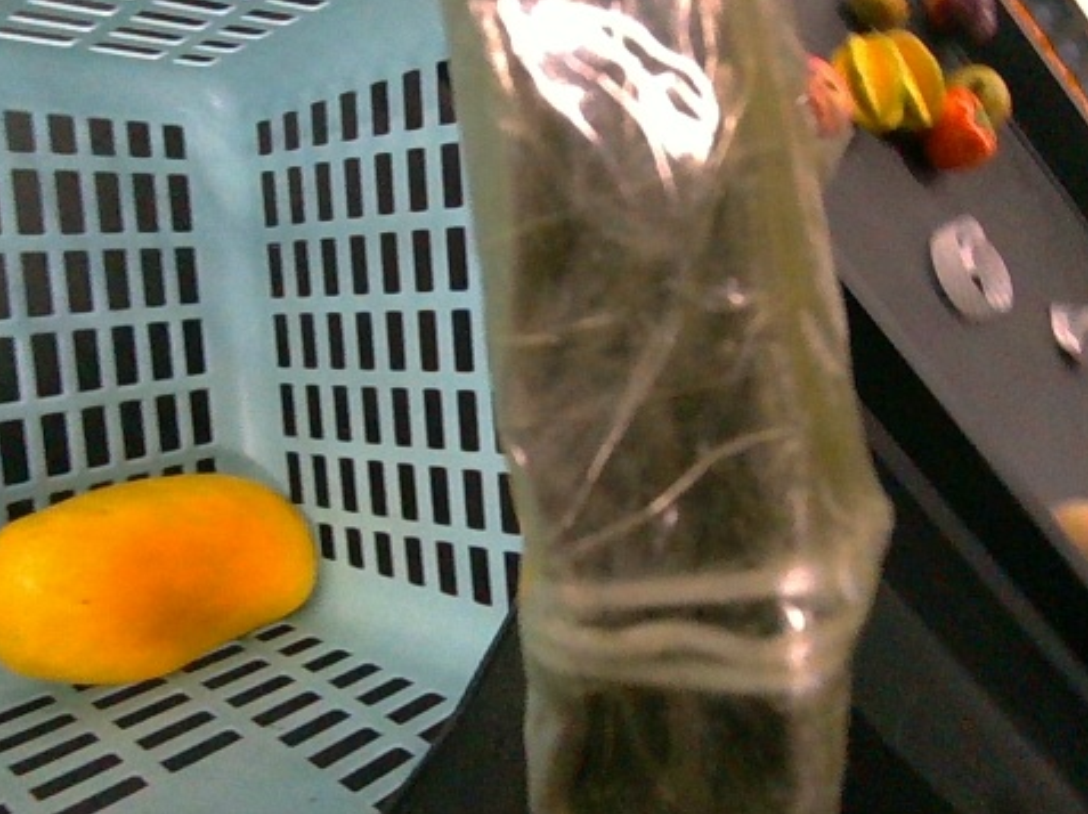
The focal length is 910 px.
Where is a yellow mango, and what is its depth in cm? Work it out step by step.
Location: (140, 580)
Endpoints: (105, 484), (176, 672)
Apparent span = sqrt((176 - 105)^2 + (672 - 484)^2) = 201 px
Physical span ≈ 6.4 cm
Distance from the camera = focal length * physical span / apparent span = 910 * 6.4 / 201 = 29.0 cm
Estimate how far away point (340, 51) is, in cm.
30.5
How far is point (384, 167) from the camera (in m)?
0.30
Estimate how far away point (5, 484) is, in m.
0.29
